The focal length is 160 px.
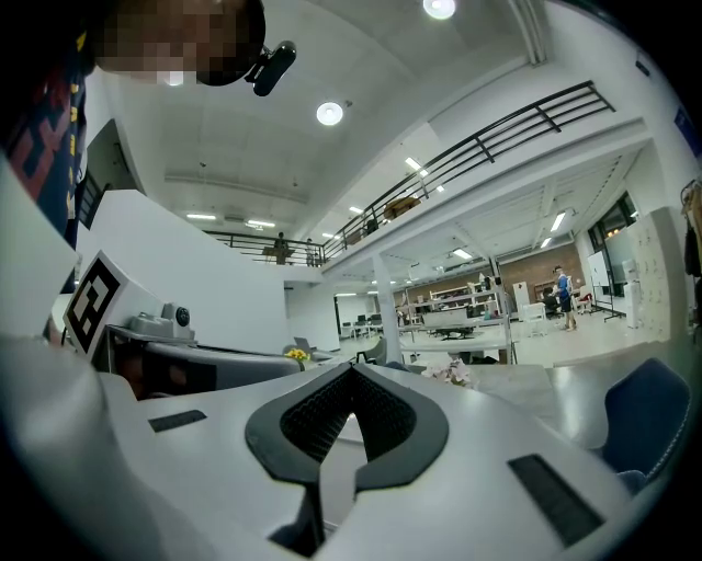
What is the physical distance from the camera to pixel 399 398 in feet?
0.22

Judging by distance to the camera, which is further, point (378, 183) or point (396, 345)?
point (378, 183)

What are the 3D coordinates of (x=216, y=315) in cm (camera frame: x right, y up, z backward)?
(-172.3, -41.0, -173.9)

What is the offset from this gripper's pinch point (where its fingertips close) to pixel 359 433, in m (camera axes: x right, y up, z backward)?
(0.029, -0.451, -0.334)

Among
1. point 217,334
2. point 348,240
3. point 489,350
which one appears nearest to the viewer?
point 217,334

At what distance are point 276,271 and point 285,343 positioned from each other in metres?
1.40

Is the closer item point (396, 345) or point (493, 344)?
point (493, 344)

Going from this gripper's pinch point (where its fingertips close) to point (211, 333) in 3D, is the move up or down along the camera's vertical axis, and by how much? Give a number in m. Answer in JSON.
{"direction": "down", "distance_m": 0.562}

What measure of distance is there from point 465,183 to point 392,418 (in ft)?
9.32

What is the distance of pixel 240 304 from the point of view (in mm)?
2137

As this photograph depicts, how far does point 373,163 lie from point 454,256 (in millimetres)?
3145

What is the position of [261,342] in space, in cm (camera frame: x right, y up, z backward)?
(-137.7, -90.6, -225.3)

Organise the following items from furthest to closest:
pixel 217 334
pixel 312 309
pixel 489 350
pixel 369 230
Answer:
pixel 312 309 > pixel 369 230 > pixel 489 350 > pixel 217 334

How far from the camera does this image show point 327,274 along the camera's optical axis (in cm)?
499.3

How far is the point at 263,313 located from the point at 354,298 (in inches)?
192.29

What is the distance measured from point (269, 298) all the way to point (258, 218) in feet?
15.15

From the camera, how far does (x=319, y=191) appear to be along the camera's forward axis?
4.98 metres

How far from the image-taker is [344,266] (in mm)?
4331

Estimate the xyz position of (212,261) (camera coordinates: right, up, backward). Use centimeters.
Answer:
(-192.7, 29.5, -187.1)

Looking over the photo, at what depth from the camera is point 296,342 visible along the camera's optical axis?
145.7 centimetres

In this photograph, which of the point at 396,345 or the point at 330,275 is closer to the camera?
the point at 396,345

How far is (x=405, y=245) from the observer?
3279mm

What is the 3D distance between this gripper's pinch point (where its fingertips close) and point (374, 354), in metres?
2.00

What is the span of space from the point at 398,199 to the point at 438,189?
851 millimetres

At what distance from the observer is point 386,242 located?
3217 mm

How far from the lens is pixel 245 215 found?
534.9cm

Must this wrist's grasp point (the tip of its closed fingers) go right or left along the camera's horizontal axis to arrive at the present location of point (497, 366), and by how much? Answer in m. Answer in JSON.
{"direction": "right", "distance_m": 0.780}
